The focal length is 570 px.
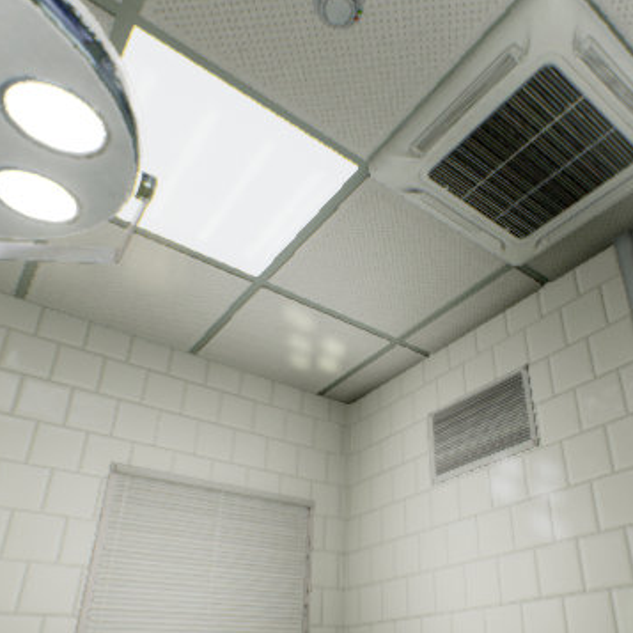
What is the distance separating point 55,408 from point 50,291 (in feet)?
2.17

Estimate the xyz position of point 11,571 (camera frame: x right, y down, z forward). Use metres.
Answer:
(-1.49, 1.28, 2.91)

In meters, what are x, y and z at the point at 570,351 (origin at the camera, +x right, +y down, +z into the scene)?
(1.35, 0.19, 2.85)

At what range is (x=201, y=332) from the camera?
3798mm

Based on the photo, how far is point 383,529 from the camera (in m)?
3.63

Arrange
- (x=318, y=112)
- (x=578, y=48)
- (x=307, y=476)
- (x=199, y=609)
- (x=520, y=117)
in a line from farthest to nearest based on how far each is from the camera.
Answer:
(x=307, y=476) → (x=199, y=609) → (x=318, y=112) → (x=520, y=117) → (x=578, y=48)

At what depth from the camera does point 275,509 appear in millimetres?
3748

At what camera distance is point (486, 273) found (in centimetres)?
313

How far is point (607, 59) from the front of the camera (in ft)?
6.76

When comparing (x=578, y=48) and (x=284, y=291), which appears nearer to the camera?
(x=578, y=48)

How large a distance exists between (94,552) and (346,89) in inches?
103

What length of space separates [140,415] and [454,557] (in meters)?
2.09

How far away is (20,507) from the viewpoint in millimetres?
3074

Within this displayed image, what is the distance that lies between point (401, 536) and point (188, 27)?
9.32ft

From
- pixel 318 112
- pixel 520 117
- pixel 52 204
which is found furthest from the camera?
pixel 318 112

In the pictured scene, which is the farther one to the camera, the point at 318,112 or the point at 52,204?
the point at 318,112

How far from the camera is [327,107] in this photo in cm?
241

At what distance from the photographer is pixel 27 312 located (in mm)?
3625

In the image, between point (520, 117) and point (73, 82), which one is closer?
point (73, 82)

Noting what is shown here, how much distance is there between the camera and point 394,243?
3.00 meters

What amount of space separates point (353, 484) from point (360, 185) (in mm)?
2320

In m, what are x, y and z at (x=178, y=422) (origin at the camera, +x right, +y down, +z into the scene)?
(-0.86, 0.71, 3.75)

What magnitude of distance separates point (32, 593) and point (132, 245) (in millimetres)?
1810
